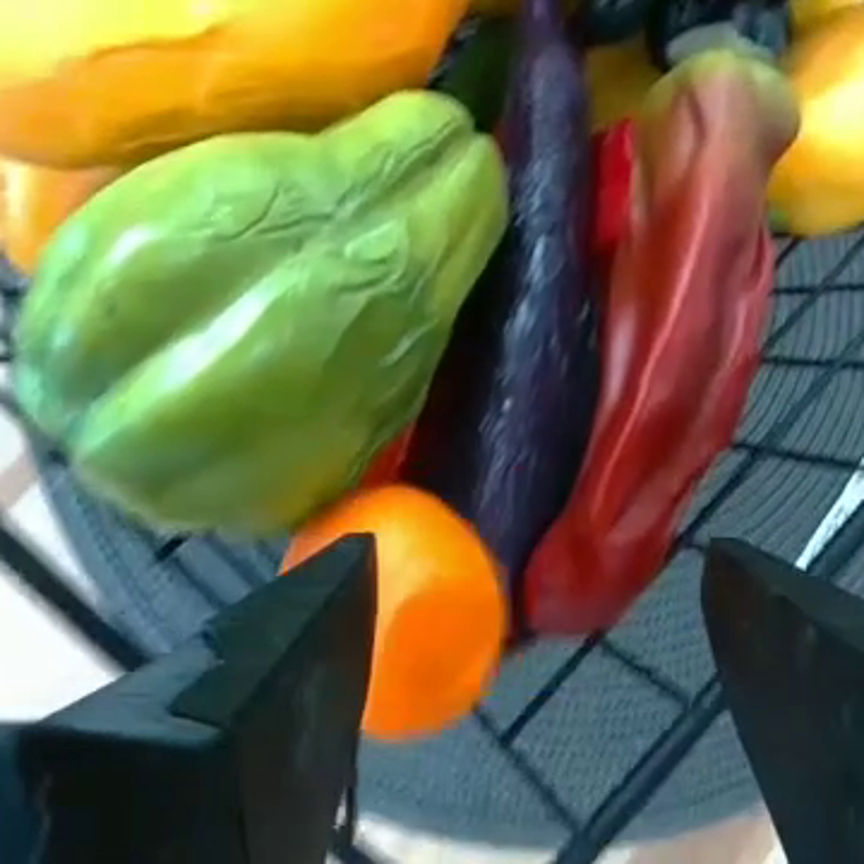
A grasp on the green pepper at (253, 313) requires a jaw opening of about 6cm.
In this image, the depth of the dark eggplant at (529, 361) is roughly 17cm.
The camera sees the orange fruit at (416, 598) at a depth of 13cm.
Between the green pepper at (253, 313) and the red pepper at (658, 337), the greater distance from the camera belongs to the red pepper.
